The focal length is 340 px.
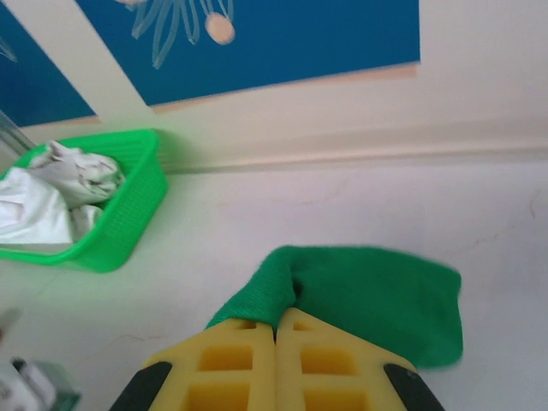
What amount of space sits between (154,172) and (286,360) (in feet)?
1.733

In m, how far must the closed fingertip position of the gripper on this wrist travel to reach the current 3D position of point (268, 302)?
0.014

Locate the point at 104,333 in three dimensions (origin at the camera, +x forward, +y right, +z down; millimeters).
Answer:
(441, -223, 169)

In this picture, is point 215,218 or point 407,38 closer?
point 407,38

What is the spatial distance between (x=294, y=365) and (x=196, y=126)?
53.8 centimetres

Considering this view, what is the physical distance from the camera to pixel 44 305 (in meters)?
0.516

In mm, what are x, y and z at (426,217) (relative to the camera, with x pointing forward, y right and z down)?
(393, 181, 13)

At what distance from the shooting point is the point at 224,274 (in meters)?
0.437

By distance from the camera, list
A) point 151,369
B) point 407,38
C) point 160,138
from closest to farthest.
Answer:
1. point 151,369
2. point 407,38
3. point 160,138

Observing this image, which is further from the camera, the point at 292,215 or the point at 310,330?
the point at 292,215

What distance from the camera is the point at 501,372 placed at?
0.275 m

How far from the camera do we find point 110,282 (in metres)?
0.498

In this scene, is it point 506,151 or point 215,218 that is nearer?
point 506,151

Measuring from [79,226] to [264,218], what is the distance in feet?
1.080

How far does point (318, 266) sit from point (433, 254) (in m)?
0.285

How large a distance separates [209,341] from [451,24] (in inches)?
15.59

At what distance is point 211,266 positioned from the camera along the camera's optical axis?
454 millimetres

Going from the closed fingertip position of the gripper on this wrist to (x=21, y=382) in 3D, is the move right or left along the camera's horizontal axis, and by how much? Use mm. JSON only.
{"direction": "left", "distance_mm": 167}

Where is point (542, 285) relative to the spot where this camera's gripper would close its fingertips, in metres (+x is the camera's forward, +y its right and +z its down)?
(0.213, 0.247, 0.040)

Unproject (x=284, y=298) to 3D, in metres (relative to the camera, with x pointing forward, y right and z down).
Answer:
(0.089, 0.003, 0.024)

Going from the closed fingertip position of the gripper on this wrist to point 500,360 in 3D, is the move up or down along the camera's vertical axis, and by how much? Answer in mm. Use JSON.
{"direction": "down", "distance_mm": 97}

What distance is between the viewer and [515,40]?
1.104 feet

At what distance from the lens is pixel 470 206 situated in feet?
1.256

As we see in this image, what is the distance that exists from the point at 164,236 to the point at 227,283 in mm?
156

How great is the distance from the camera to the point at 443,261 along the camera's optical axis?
0.353 meters

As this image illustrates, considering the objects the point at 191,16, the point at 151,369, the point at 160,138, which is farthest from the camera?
the point at 160,138

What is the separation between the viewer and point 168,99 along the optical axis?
0.531m
